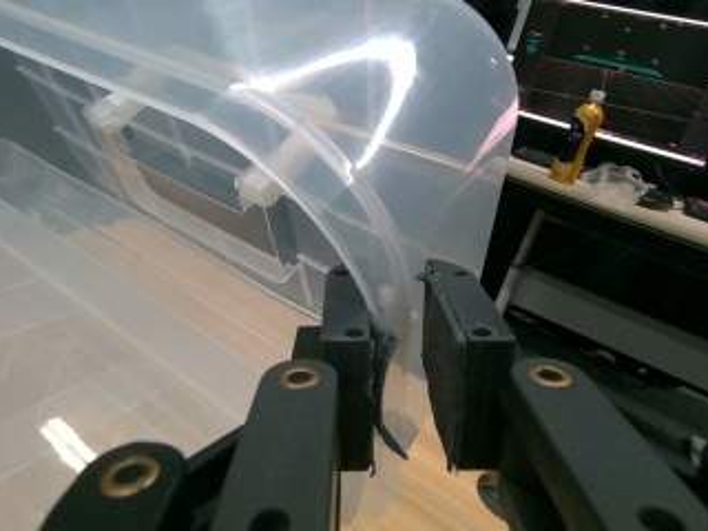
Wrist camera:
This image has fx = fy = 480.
The offset in depth of the spot at pixel (529,96) relative to the yellow bottle seen at (578,138) is 0.3 m.
The spot at pixel (589,195) has a depth from the camera of 1.0 m.
Of the spot at pixel (689,266) and the spot at pixel (589,268), the one farther from the camera is the spot at pixel (589,268).
The depth of the spot at pixel (649,74) is 1.2 m.
